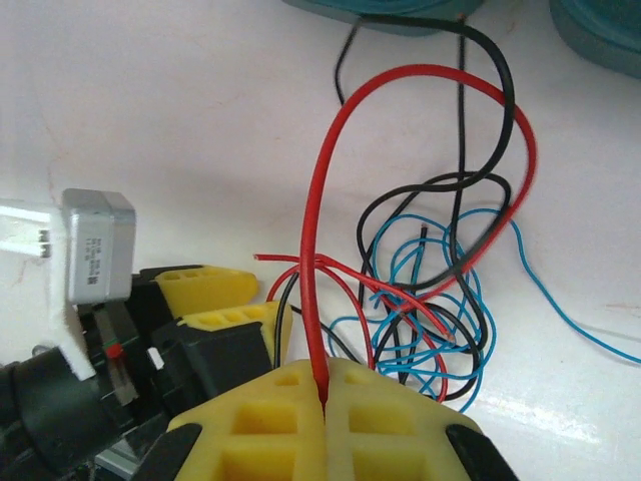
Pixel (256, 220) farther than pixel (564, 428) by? about 6.0 centimeters
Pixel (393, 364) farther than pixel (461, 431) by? about 18.1 centimeters
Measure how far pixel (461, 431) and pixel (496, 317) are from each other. about 17.6 centimeters
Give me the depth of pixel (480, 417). about 22.9 centimeters
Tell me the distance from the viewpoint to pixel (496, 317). about 21.9 centimeters
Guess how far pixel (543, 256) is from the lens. about 20.6 centimeters
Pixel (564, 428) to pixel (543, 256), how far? about 9.5 centimeters
